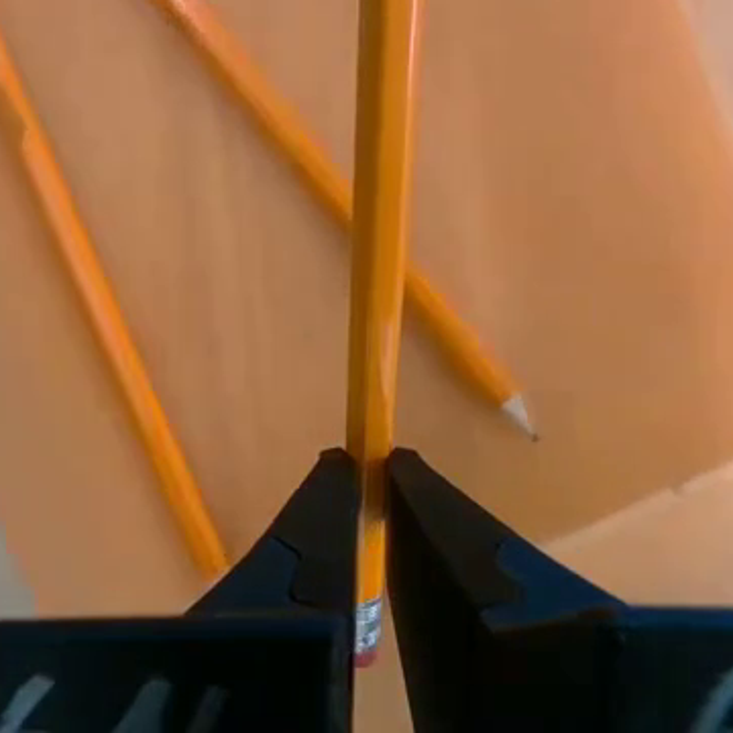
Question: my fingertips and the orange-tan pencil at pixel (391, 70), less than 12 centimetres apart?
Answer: Yes.

